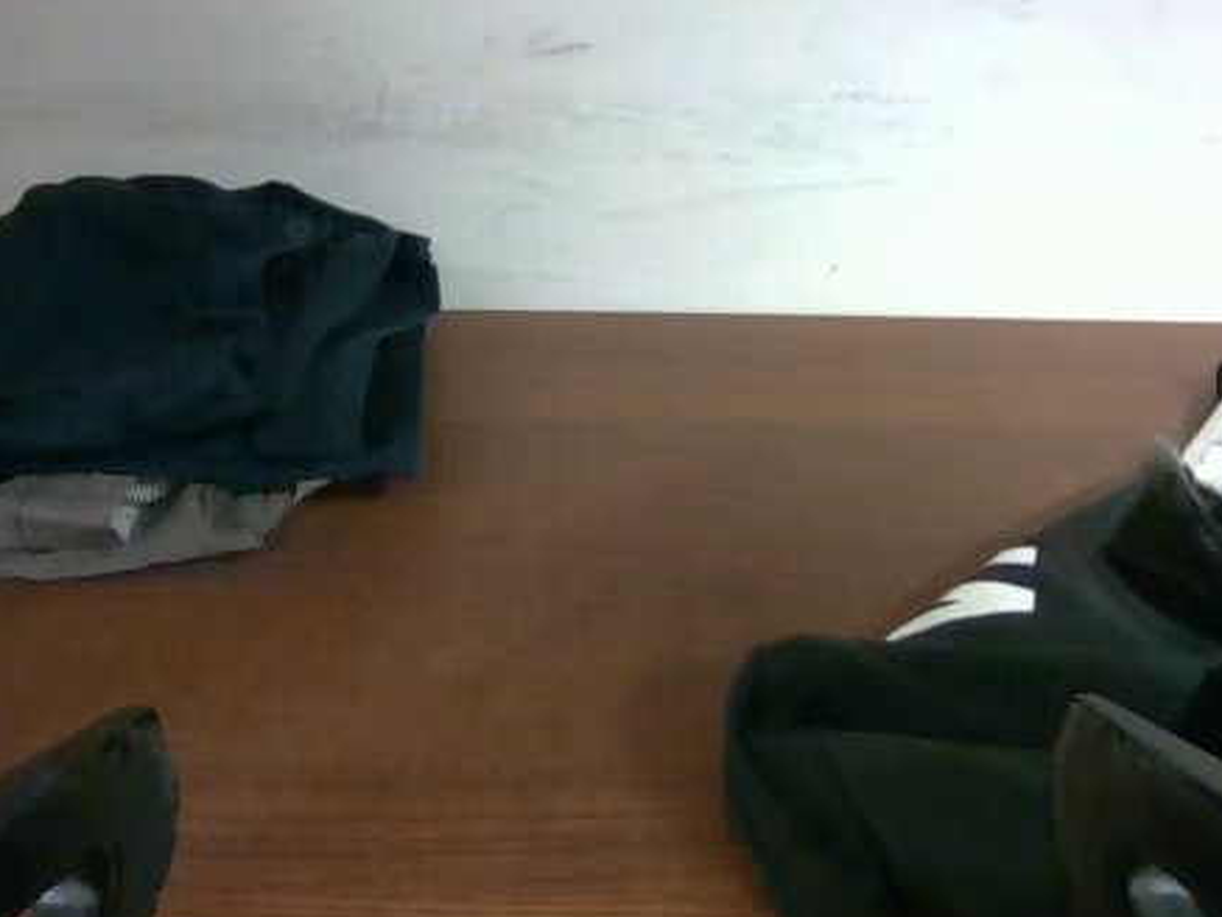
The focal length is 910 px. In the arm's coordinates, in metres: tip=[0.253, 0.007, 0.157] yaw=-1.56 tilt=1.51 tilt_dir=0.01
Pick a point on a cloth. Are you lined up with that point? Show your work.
Cloth: at (110, 353)
Where the gripper would land, going straight down: below the image
Offset right in the image ≈ -0.227 m
Offset up in the image ≈ 0.303 m
Image right, in the arm's axes = (cos(yaw), sin(yaw)) = (cos(-1.56), sin(-1.56)) = (0.011, -1.000)
Image up, in the arm's axes = (-sin(yaw), cos(yaw)) = (1.000, 0.011)
Move = offset right * image right + offset up * image up = -0.227 * (0.011, -1.000) + 0.303 * (1.000, 0.011) = (0.301, 0.230) m
New position = tip + move = (0.253, 0.007) + (0.301, 0.230) = (0.554, 0.237) m
Distance to move = sqrt(0.301^2 + 0.230^2) = 0.379 m
Lined up (within 0.02 m)? 0.379 >= 0.02, so no
